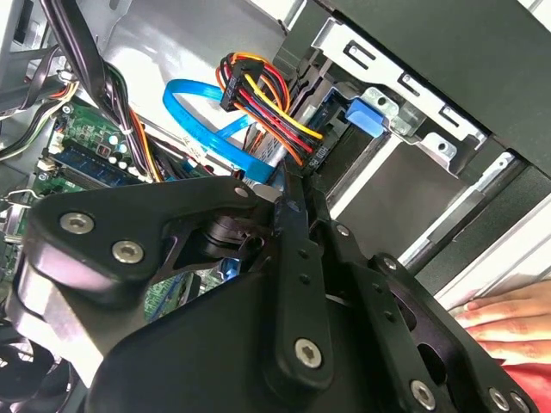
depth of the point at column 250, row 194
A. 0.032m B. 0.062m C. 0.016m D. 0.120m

D. 0.120m

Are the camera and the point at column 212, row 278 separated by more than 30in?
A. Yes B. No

B. No

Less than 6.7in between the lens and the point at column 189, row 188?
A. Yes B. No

A. Yes

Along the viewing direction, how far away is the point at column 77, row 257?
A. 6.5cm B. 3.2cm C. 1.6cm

A. 6.5cm

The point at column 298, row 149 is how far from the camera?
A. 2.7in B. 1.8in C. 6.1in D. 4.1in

C. 6.1in

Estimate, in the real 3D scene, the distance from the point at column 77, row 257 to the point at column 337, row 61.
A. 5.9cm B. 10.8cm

B. 10.8cm

